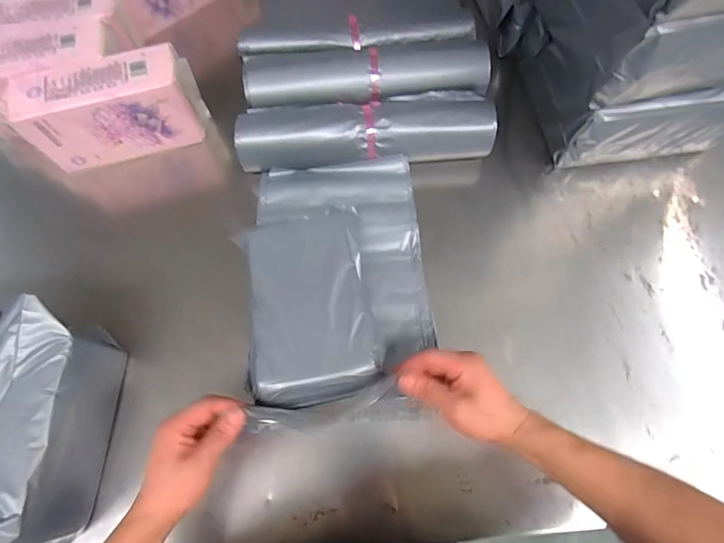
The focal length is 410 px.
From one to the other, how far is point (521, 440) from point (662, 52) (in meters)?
0.486

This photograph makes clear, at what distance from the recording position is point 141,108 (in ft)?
2.060

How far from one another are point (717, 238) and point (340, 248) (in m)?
0.613

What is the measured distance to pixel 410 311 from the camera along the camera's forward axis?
0.593 meters

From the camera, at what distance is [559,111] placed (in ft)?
2.195

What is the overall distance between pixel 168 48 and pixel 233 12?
1.237 ft

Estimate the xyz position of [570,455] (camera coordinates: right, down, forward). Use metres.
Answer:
(0.186, 0.165, 0.371)

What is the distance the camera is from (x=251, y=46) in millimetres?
727

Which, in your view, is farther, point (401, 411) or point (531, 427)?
point (401, 411)

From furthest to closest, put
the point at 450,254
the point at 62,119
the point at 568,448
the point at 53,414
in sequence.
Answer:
the point at 450,254 → the point at 62,119 → the point at 53,414 → the point at 568,448

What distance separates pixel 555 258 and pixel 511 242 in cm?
9.2

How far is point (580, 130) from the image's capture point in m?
0.619

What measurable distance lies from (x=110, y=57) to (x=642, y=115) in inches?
31.51

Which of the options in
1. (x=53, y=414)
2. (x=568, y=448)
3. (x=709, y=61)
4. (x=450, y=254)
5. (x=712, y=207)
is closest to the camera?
(x=568, y=448)

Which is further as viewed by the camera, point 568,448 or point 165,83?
point 165,83

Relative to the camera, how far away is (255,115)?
66.0cm

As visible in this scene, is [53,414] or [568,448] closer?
[568,448]

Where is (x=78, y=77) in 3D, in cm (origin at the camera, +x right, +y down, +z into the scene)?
(-43.2, -29.6, 62.0)

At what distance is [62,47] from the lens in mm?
644

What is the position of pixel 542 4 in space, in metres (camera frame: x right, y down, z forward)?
(0.284, -0.419, 0.653)

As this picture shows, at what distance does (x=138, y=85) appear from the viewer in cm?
61.0

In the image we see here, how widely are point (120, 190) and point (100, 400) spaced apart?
45.0 centimetres

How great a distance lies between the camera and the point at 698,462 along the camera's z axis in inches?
20.80
